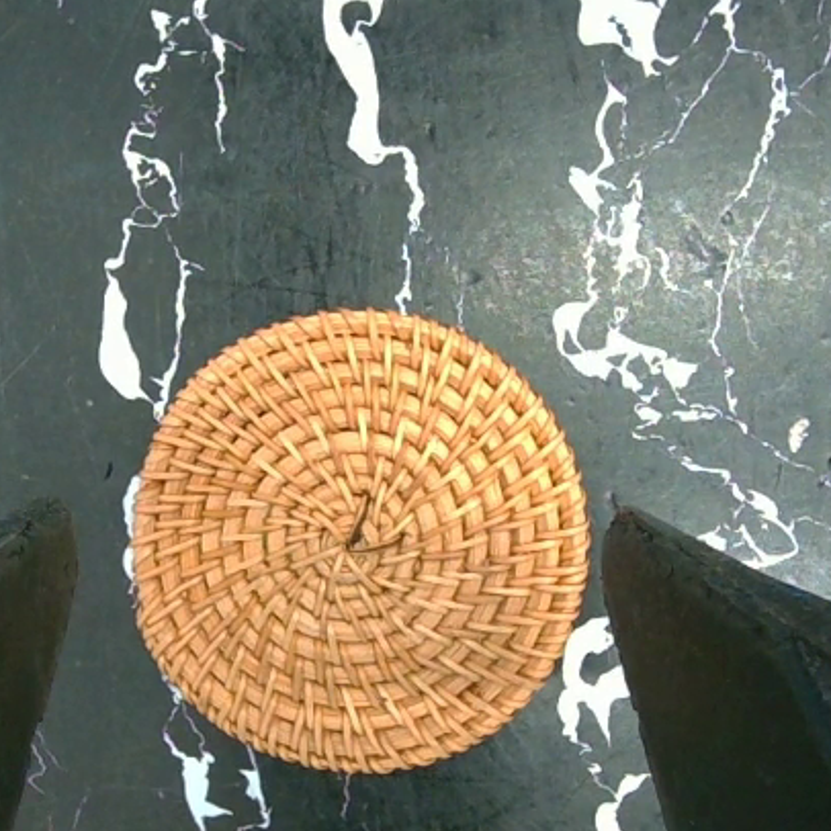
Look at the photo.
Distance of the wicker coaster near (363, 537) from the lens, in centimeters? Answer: The range from the camera to the wicker coaster near (363, 537) is 18.4 cm.
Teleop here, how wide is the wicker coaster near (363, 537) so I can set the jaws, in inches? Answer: To grasp the wicker coaster near (363, 537), the gripper must open about 3.8 in.
